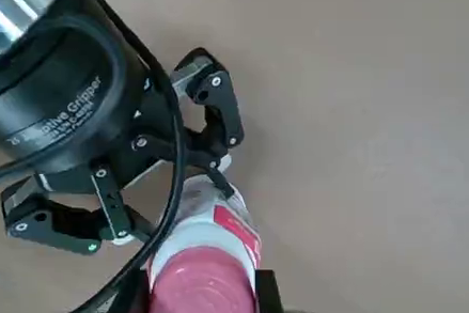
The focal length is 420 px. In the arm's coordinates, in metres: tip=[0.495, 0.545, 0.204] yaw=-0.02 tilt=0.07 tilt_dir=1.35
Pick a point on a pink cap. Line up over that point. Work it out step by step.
Pink cap: at (201, 302)
Going straight down, the gripper lands at: (204, 286)
Offset right in the image ≈ 0.000 m
Offset up in the image ≈ -0.003 m
Image right, in the arm's axes = (cos(yaw), sin(yaw)) = (cos(-0.02), sin(-0.02)) = (1.000, -0.020)
Image up, in the arm's axes = (-sin(yaw), cos(yaw)) = (0.020, 1.000)
Move = offset right × image right + offset up × image up = 0.000 × (1.000, -0.020) + (-0.003) × (0.020, 1.000) = (0.000, -0.003) m
Goal = tip + move = (0.495, 0.545) + (0.000, -0.003) = (0.495, 0.542) m
Distance to move = √(0.000² + (-0.003)²) = 0.003 m
Already lined up (within 0.02 m)? 0.003 < 0.02, so yes
